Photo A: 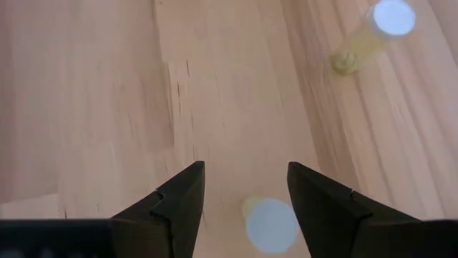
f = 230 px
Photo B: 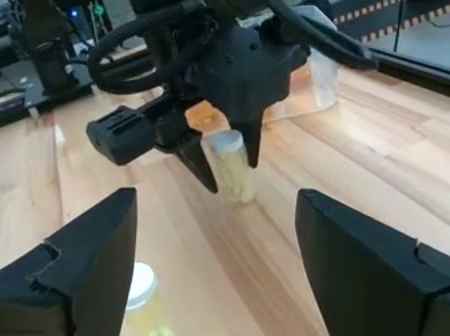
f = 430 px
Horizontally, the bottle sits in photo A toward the right.
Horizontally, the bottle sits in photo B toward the left.
